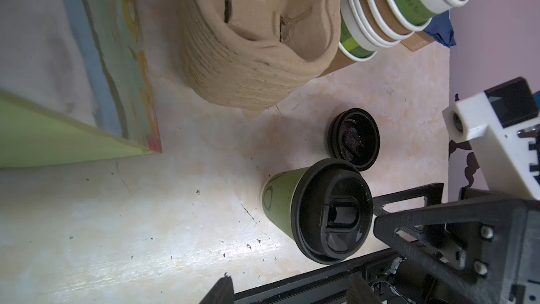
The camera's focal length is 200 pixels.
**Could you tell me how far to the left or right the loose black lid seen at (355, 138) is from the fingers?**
From here, 110 mm to the right.

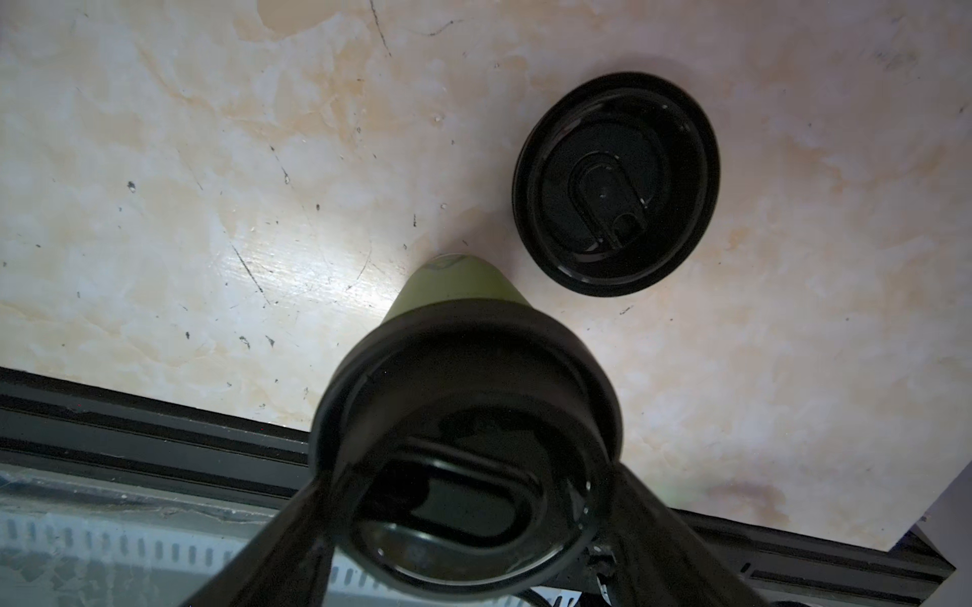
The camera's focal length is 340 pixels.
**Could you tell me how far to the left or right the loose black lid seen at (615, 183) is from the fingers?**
From here, 69 mm to the right.

